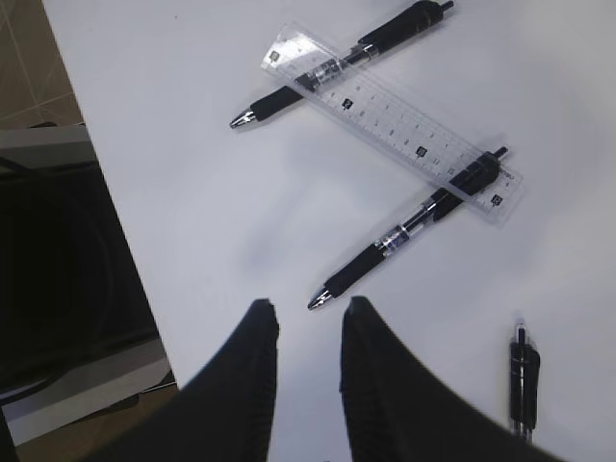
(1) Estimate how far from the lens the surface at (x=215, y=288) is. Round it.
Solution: ~29 cm
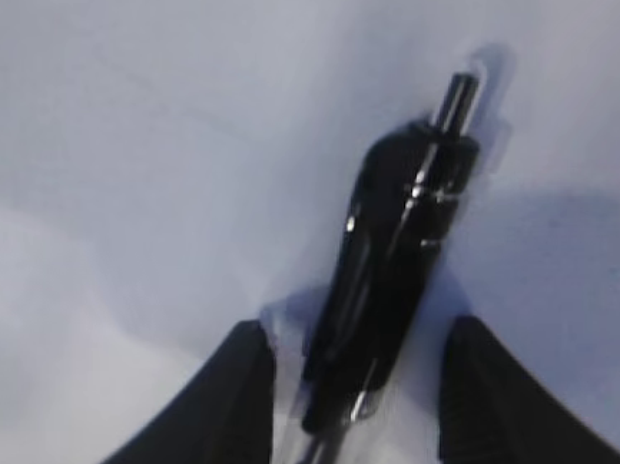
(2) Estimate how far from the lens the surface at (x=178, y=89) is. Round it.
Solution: ~11 cm
